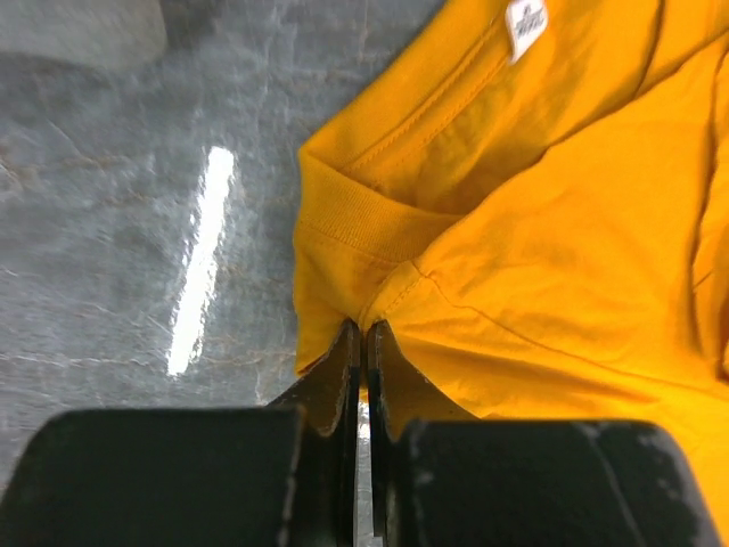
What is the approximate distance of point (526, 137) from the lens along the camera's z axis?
0.519 feet

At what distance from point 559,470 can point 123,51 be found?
131 mm

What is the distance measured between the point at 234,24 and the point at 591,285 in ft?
0.514

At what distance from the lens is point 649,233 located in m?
0.174

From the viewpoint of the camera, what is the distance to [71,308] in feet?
0.506

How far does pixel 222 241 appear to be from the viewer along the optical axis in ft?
0.510

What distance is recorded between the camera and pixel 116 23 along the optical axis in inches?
4.00

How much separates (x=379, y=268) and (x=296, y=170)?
0.044m

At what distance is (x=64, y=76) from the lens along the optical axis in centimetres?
13.5

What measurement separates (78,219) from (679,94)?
21.6 centimetres

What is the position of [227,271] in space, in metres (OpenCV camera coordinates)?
(-0.051, -0.001, 0.159)

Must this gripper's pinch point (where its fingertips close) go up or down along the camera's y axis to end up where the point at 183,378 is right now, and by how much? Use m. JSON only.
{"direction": "down", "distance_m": 0.020}

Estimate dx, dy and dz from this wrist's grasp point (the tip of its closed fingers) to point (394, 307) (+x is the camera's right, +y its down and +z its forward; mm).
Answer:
(10, -8, 8)

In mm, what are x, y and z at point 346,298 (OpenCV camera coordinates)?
(-8, 8, 155)

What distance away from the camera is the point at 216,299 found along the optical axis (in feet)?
0.527

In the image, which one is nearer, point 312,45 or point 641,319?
point 312,45

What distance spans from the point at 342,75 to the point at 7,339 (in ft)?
0.483

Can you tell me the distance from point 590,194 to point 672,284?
2.18 inches

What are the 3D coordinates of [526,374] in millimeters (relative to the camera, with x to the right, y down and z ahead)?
(62, 39, 177)

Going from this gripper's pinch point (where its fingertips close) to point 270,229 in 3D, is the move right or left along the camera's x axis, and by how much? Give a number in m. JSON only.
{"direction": "left", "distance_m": 0.033}

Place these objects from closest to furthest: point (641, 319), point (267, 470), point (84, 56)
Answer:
point (267, 470) → point (84, 56) → point (641, 319)

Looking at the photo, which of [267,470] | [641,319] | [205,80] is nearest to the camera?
[267,470]

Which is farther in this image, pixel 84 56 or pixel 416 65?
pixel 416 65

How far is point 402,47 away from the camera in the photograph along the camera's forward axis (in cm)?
14.6

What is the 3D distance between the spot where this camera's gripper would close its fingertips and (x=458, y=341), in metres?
0.040

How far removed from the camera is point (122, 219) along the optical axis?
0.488ft

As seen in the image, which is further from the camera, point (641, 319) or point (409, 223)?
point (641, 319)
